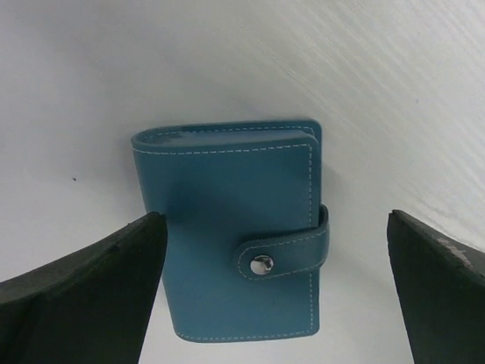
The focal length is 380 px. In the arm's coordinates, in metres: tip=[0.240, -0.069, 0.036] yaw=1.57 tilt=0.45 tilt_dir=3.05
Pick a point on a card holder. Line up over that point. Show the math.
Card holder: pixel (229, 174)
Where the gripper would land: (275, 212)
Error right in the image: about -0.017 m
Error up in the image: about 0.018 m
Image right, in the arm's axes = (cos(yaw), sin(yaw)) = (cos(1.57), sin(1.57)) = (0.001, 1.000)
Image up, in the arm's axes = (-sin(yaw), cos(yaw)) = (-1.000, 0.001)
Move = error right * image right + error up * image up = -0.017 * (0.001, 1.000) + 0.018 * (-1.000, 0.001) = (-0.018, -0.017) m
Target = tip + move = (0.240, -0.069) + (-0.018, -0.017) = (0.222, -0.086) m
Length of the move = sqrt((-0.018)^2 + (-0.017)^2) = 0.025 m
Already lined up (within 0.02 m)? 0.025 >= 0.02, so no
